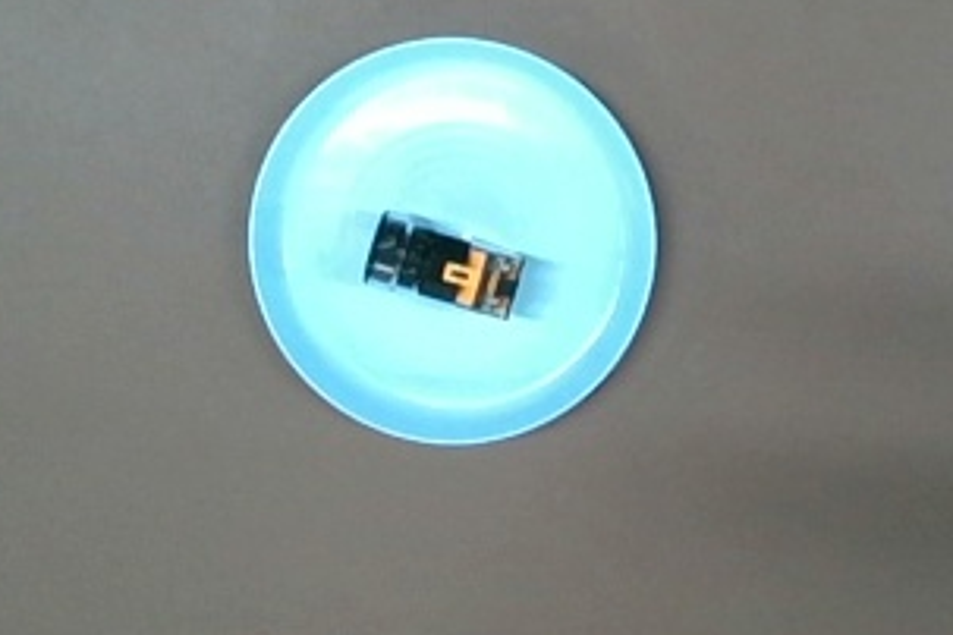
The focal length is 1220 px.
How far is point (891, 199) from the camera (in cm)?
57.1
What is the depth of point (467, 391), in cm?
57.5
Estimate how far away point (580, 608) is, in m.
0.587
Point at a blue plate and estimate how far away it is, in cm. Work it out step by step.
Pixel: (319, 347)
Edges: (246, 242), (658, 242)
Size in pixels = 658 - 246 = 412 px
Actual size: about 18.9 cm
Distance = focal length * actual size / size in pixels = 1220 * 18.9 / 412 = 56.0 cm
